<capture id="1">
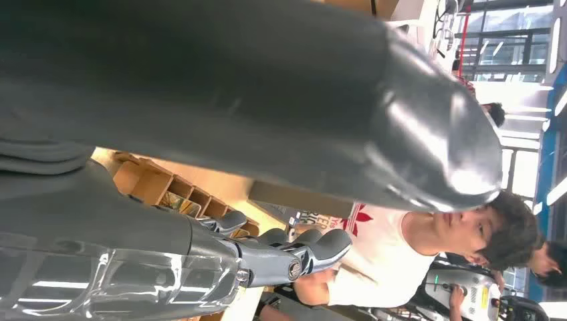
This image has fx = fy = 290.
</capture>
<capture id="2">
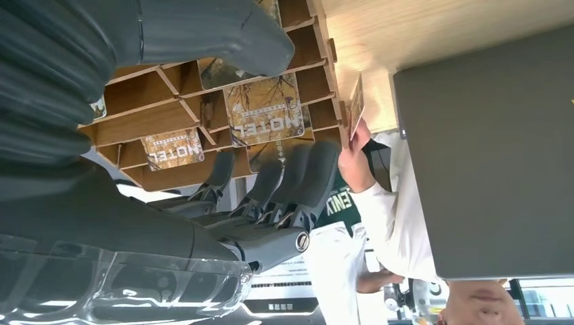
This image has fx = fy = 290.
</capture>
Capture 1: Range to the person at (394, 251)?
89.0 centimetres
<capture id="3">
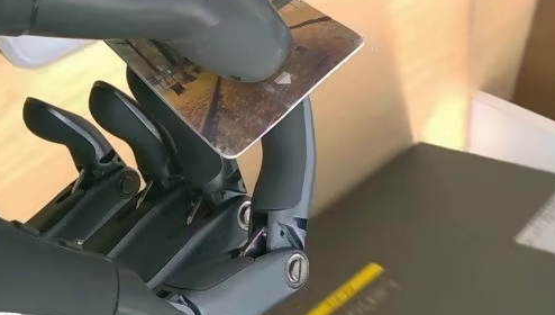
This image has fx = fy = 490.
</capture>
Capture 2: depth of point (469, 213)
24.2 centimetres
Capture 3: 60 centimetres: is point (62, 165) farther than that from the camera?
No
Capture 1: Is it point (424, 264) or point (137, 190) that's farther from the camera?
Point (424, 264)
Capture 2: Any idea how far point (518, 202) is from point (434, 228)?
6.7 centimetres
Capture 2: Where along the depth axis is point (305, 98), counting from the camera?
19.7 centimetres
